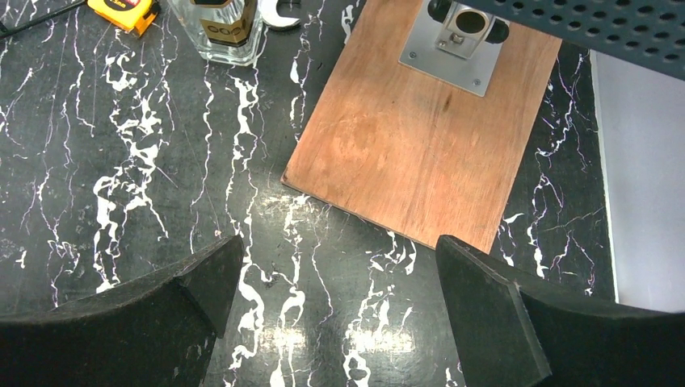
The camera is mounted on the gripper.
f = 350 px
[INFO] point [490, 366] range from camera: 10 cm.
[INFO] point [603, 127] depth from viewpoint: 39 cm.
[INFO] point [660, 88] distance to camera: 38 cm.
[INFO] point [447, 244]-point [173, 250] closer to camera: Point [447, 244].
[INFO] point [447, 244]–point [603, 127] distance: 38 cm.
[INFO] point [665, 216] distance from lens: 38 cm.
